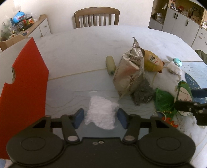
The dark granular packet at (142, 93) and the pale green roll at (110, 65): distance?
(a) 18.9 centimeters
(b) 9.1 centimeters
(b) 9.1 centimeters
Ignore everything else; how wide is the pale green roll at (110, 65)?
2.1 centimeters
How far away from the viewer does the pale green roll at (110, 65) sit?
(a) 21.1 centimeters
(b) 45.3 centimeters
(a) 21.1 centimeters
